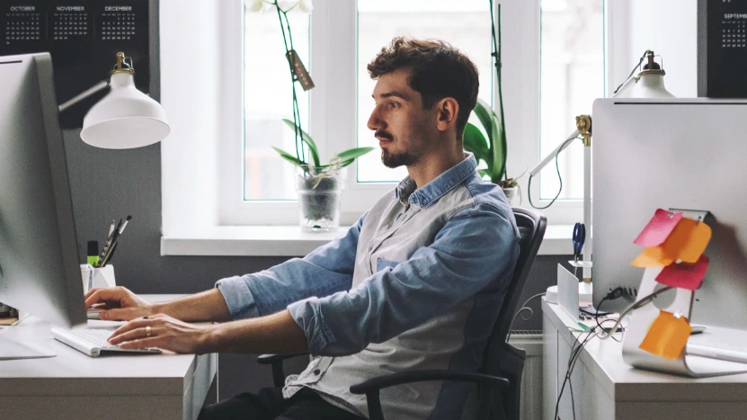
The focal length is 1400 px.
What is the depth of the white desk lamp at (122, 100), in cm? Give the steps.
Endpoints: (122, 52), (122, 149)
Actual span ≈ 19.1 cm
Span in the image = 149 - 52 = 97 px
Distance from the camera = focal length × actual span / span in the image = 1400 × 19.1 / 97 = 275.7 cm
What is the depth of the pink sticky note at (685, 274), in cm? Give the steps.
Endpoints: (656, 280), (708, 266)
Actual span ≈ 8.7 cm
Span in the image = √((708 - 656)² + (280 - 266)²) = 54 px
Distance from the camera = focal length × actual span / span in the image = 1400 × 8.7 / 54 = 225.6 cm
